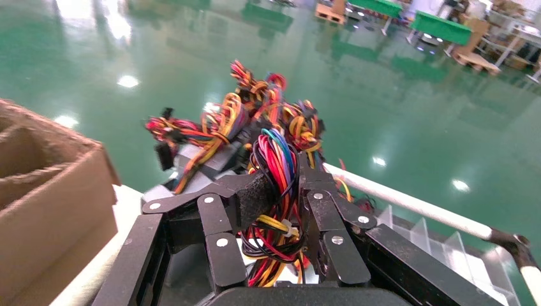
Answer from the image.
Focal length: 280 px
Relative to the camera, the surface at (17,165) sits at a depth of 47.6 cm.
The camera is separated from the surface at (59,143) by 47.0 cm.
Looking through the camera, the surface at (70,141) is about 46.0 cm away.
Relative to the camera, the surface at (51,144) sits at a depth of 48.0 cm.
The distance separating the surface at (17,165) and the surface at (0,161) is roughly 2.7 cm.
A straight line from the surface at (59,143) to the surface at (81,143) would be 5.3 cm long.
